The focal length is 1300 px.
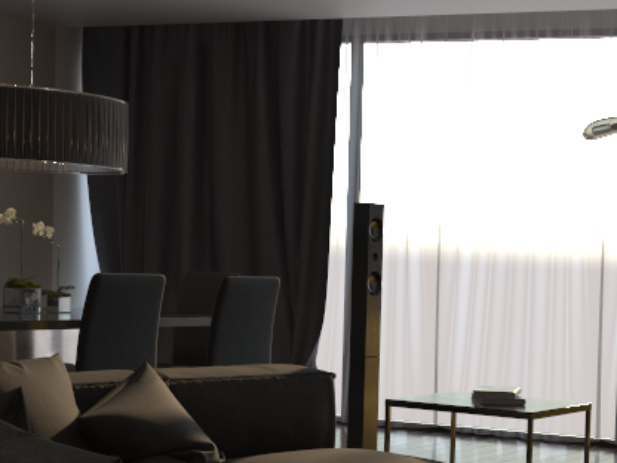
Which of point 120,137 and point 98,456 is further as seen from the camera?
point 120,137

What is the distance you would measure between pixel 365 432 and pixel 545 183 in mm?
3269

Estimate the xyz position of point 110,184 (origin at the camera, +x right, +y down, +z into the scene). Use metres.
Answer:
(-1.29, -0.30, 9.52)

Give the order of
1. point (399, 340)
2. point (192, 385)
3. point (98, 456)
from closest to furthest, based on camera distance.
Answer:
point (98, 456), point (192, 385), point (399, 340)

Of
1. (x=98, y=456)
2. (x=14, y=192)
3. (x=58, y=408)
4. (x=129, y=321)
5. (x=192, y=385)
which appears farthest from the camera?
(x=14, y=192)

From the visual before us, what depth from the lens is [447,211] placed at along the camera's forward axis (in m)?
8.20

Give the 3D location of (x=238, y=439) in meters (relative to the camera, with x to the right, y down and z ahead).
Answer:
(-0.23, 0.67, 4.36)

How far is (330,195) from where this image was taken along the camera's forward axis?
28.0 feet

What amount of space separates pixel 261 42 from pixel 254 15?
1.46 ft

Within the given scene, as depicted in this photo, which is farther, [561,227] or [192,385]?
[561,227]

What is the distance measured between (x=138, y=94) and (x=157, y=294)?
12.9 ft

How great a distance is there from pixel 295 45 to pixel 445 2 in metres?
1.46

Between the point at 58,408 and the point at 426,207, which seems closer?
the point at 58,408

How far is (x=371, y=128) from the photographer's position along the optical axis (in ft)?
28.1

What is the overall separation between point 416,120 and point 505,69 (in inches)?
27.1

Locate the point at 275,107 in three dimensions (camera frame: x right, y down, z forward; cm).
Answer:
(-19, -79, 877)

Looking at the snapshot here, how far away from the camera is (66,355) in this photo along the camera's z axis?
6.37m

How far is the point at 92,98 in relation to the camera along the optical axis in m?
6.06

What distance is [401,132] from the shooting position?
27.6 ft

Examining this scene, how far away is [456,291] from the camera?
26.6 ft

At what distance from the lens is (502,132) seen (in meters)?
7.98

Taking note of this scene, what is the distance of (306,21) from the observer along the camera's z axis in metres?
8.63

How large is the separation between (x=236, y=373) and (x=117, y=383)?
46cm
